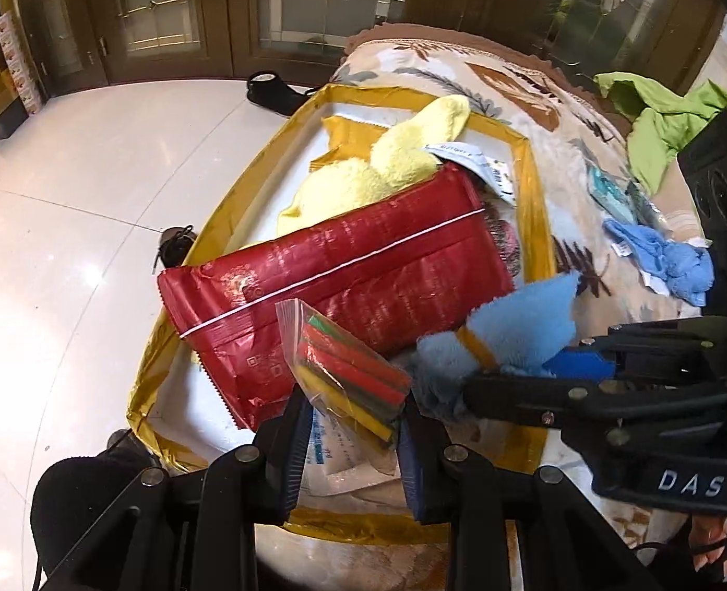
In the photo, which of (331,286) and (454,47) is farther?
(454,47)

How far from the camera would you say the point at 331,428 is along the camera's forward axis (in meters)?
0.11

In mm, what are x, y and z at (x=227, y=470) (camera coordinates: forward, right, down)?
(65, -33, 43)

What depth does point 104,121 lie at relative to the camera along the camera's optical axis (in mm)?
881

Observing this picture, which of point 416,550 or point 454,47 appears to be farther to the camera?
point 454,47

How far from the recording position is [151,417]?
12.2 centimetres

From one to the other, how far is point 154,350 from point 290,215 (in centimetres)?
11.3

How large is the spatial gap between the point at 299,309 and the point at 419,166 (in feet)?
0.43

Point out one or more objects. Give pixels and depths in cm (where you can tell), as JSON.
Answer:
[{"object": "red foil packet", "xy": [345, 275], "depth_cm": 13.6}, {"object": "green cloth", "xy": [648, 119]}, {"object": "teal packet", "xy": [612, 191], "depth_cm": 28.3}, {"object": "yellow towel", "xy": [366, 171], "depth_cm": 16.7}, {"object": "rolled blue towel", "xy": [517, 322], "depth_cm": 11.8}, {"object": "black shoe", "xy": [273, 92], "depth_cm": 85.5}]

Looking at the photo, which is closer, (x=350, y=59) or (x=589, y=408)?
(x=589, y=408)

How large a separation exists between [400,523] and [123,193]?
101.1cm

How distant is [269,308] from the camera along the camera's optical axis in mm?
128

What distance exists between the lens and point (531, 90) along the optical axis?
0.39m

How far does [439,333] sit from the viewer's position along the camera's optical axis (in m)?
0.14

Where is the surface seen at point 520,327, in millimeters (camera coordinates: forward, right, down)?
(118, 63, 12)

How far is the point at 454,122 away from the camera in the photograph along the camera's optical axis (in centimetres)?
22.5

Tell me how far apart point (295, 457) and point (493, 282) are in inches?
4.93

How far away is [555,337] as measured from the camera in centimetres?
11.5
